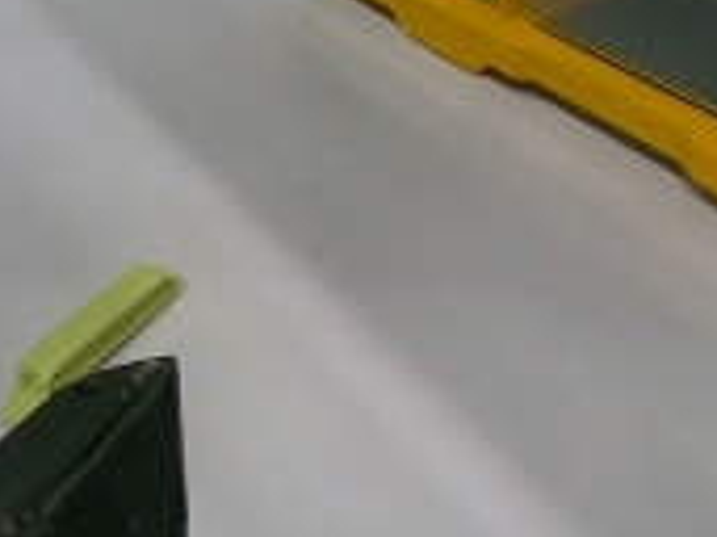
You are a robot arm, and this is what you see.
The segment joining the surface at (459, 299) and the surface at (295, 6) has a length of two hundred twenty-five millimetres.
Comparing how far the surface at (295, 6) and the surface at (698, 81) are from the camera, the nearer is the surface at (698, 81).
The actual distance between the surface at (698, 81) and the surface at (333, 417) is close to one hundred sixty millimetres.
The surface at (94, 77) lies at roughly four hundred twenty-one millimetres from the camera.
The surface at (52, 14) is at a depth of four hundred seventy-seven millimetres.
